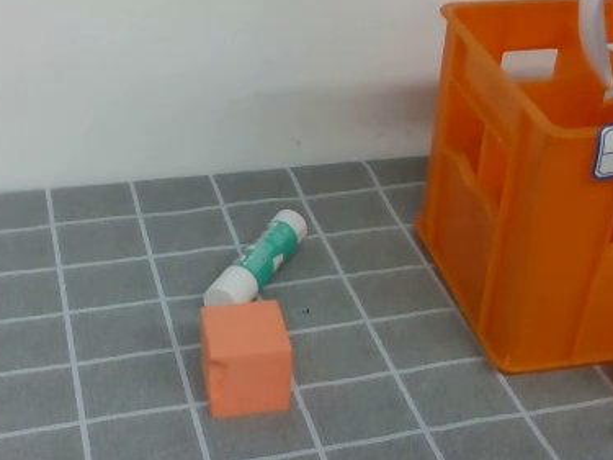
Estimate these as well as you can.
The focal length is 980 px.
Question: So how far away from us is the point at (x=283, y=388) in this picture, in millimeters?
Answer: 442 millimeters.

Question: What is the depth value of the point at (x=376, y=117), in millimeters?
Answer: 629 millimeters.

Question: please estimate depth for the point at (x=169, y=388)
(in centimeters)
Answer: 45.9 centimeters.

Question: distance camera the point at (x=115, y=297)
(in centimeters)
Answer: 51.5 centimeters.

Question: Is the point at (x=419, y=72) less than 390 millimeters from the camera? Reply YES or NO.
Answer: NO.

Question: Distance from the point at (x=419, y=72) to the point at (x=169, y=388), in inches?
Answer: 10.6 inches.

